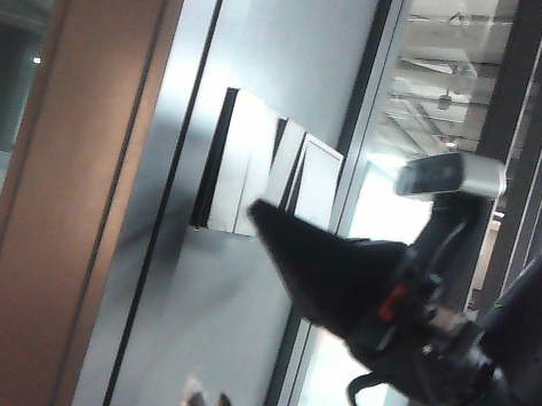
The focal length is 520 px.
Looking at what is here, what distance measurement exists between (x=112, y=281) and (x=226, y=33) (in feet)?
0.461

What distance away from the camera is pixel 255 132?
12.50 inches

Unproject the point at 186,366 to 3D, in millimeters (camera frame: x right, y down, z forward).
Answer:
(-52, 102, 322)

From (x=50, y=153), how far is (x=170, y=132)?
55 millimetres

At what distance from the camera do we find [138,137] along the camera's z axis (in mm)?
232

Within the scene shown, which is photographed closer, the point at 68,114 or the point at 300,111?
the point at 68,114

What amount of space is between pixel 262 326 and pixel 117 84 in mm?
242

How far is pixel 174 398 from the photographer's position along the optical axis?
0.316m

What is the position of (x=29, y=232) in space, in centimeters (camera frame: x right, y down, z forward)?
(-11.0, 1.4, 23.4)

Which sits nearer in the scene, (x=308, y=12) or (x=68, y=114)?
(x=68, y=114)

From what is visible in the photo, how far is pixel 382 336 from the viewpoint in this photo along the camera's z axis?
26.4 cm

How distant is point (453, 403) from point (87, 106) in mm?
242

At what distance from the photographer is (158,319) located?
0.275 m

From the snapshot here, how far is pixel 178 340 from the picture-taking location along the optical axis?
1.006 feet

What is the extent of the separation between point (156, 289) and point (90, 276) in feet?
0.137

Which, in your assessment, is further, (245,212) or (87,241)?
(245,212)

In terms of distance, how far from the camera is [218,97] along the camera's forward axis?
27.9 centimetres

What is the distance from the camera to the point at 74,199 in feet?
0.767

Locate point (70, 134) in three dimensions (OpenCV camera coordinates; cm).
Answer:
(-9.1, -3.1, 23.5)

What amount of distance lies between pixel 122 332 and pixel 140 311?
13 millimetres

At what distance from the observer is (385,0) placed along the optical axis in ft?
1.592
